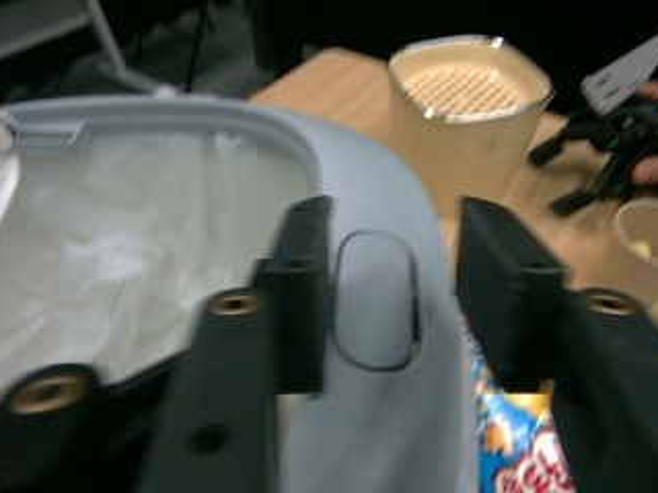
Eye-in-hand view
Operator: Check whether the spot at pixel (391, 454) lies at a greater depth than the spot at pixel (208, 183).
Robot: No.
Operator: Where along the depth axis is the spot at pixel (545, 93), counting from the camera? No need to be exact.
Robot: Approximately 16 in.
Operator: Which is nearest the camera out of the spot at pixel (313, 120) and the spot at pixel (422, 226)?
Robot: It looks like the spot at pixel (422, 226) is nearer.
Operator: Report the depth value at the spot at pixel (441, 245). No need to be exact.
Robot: Close to 5 in.
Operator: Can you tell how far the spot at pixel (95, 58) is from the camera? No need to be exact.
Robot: I'd estimate 89 in.
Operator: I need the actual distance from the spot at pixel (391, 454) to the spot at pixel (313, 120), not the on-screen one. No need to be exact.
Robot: Around 5 in, point to point.
